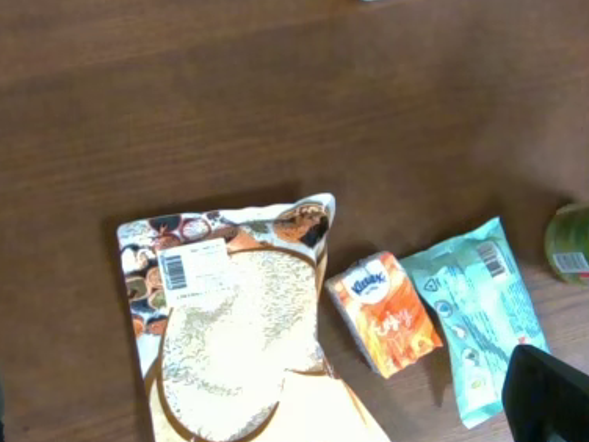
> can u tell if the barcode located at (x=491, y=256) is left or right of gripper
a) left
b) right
b
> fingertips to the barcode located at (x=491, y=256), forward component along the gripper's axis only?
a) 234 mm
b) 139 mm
a
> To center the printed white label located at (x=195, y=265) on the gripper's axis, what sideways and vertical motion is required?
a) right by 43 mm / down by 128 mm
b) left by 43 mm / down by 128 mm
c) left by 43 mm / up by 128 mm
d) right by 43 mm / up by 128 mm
b
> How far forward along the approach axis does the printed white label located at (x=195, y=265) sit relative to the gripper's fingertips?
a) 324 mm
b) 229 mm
b
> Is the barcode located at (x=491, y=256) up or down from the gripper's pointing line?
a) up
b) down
b
